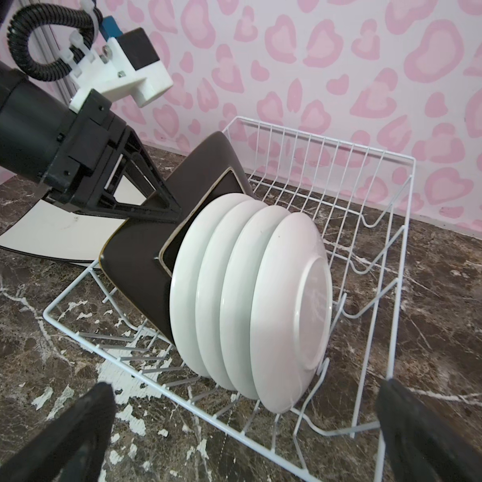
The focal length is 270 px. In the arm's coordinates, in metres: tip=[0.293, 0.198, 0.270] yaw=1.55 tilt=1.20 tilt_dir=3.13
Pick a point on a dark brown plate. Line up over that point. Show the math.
Dark brown plate: pixel (138, 256)
Going straight down, the gripper lands at: (245, 466)
Offset right in the picture ≈ -0.084 m
Offset up in the picture ≈ 0.113 m
Picture right, in the arm's axes = (cos(yaw), sin(yaw)) = (cos(1.55), sin(1.55)) = (0.021, 1.000)
Picture up, in the arm's axes = (-sin(yaw), cos(yaw)) = (-1.000, 0.021)
Move = offset right × picture right + offset up × picture up = -0.084 × (0.021, 1.000) + 0.113 × (-1.000, 0.021) = (-0.115, -0.082) m
Goal = tip + move = (0.293, 0.198) + (-0.115, -0.082) = (0.178, 0.116) m
Length of the move = √((-0.115)² + (-0.082)²) = 0.141 m
Lined up to begin with (within 0.02 m)? 0.141 ≥ 0.02, so no
